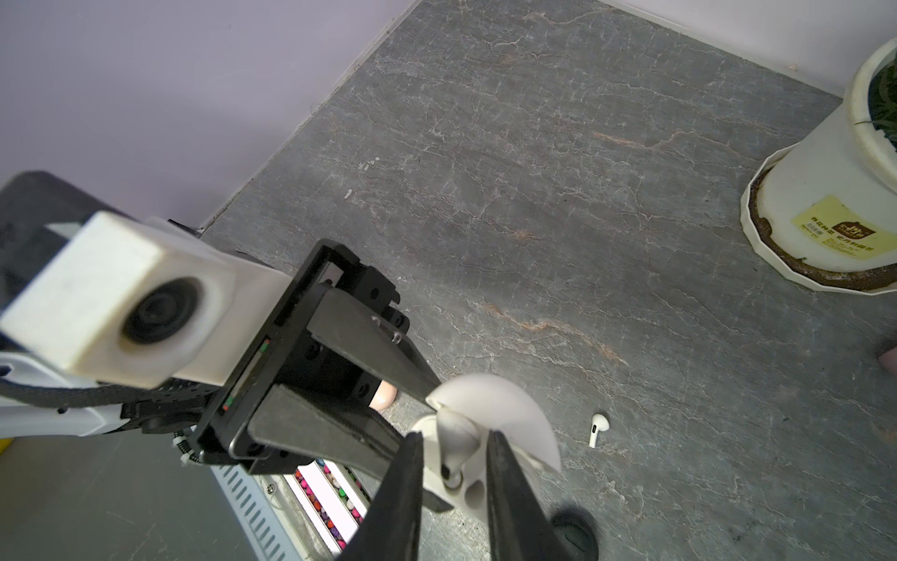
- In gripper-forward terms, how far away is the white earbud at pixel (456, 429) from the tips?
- Approx. 5 millimeters.
